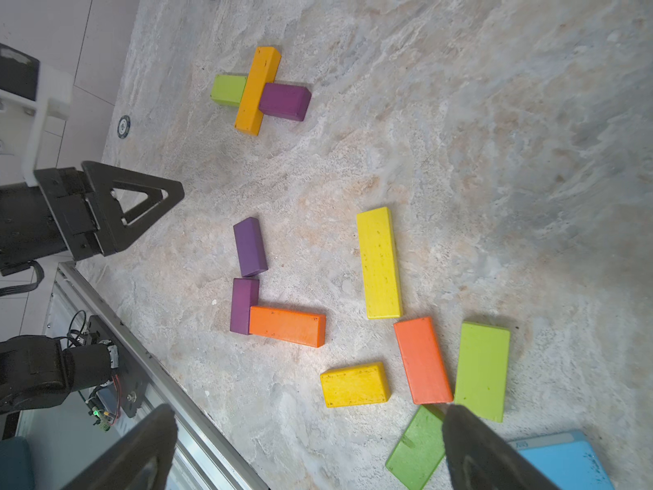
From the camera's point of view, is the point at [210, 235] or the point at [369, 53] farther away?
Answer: point at [210, 235]
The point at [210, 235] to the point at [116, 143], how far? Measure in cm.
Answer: 33.7
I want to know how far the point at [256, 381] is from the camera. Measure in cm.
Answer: 31.2
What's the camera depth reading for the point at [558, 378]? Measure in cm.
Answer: 19.7
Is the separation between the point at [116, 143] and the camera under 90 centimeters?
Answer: yes
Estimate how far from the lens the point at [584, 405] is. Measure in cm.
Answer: 19.0
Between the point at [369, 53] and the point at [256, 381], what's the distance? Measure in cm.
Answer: 35.4
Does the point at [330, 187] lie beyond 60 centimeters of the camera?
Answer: no
